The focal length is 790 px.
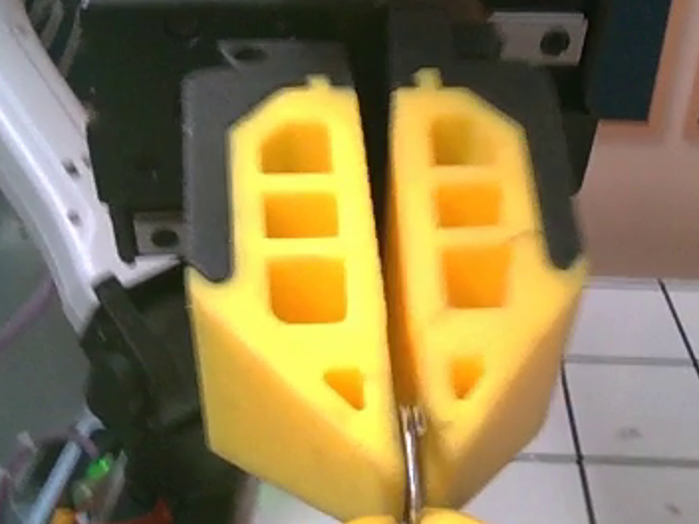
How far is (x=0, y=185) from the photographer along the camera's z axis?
1.357 ft

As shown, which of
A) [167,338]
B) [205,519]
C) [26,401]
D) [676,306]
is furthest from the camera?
[676,306]

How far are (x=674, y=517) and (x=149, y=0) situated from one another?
1.419 feet

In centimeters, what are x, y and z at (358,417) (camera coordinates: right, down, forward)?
(0.1, 1.9, 9.4)

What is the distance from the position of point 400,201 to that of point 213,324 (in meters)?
0.03

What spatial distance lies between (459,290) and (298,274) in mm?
23

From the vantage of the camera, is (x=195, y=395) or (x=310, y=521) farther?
(x=310, y=521)

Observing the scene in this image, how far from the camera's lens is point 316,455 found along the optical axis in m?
0.10

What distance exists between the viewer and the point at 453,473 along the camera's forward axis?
0.09m

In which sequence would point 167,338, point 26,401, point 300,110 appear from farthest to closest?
point 26,401, point 167,338, point 300,110

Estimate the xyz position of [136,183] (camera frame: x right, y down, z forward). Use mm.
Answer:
(-42, -15, 157)

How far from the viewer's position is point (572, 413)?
52.4cm

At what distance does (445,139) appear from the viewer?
12.3 cm

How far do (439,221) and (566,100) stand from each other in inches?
2.54

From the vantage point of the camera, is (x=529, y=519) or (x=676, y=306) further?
(x=676, y=306)

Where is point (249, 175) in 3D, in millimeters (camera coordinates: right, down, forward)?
(-14, -12, 112)

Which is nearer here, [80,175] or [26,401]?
[80,175]

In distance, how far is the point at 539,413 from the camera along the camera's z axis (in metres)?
0.11

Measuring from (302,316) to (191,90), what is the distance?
3.9 cm

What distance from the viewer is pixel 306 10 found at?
136mm

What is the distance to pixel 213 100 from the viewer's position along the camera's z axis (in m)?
0.12

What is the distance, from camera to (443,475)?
0.09 m

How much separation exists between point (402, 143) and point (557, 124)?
0.083 ft
